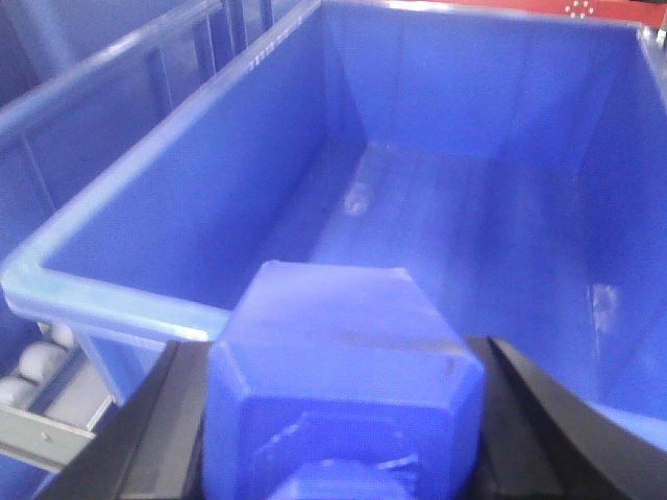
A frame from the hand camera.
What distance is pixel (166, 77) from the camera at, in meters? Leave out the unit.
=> 0.531
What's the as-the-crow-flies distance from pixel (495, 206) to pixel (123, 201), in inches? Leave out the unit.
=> 14.9
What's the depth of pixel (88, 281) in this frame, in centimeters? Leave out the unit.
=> 24.7
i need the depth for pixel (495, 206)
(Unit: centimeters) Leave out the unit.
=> 54.5
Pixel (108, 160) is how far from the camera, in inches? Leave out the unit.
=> 19.1
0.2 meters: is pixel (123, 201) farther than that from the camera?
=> yes
